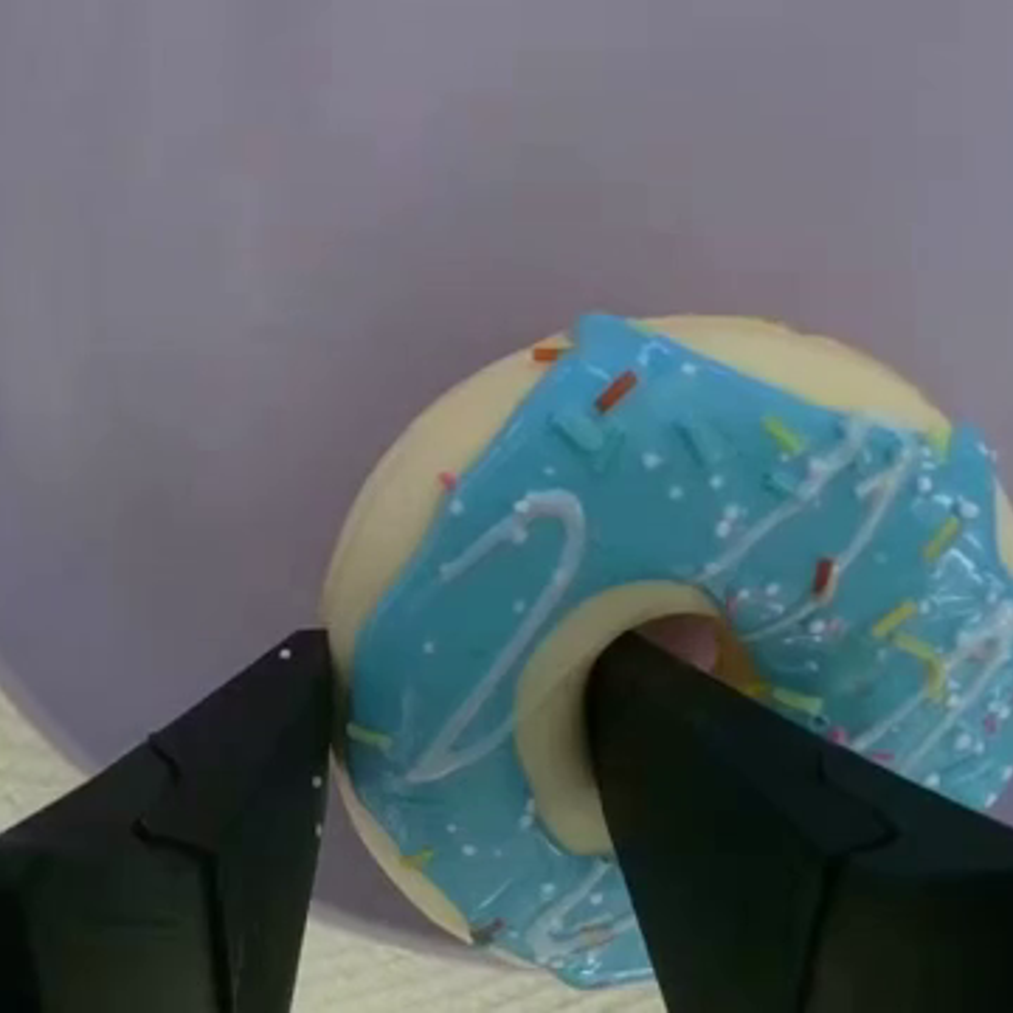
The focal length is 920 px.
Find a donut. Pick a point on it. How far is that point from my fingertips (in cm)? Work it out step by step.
Where the fingertips would meet: at (468, 675), depth ≈ 11.0 cm
Donut: at (687, 465), depth ≈ 8.5 cm
Forward = object depth - fingertip depth = 8.5 - 11.0 = -2.5 cm
Right of the fingertips ≈ 1.8 cm
Down from the fingertips ≈ -2.4 cm
Straight-line distance = √(forward² + right² + down²) = √((-2.5)² + 1.8² + (-2.4)²) = 3.9 cm
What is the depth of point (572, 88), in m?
0.11
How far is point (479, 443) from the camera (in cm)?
9.1
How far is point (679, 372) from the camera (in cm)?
8.6
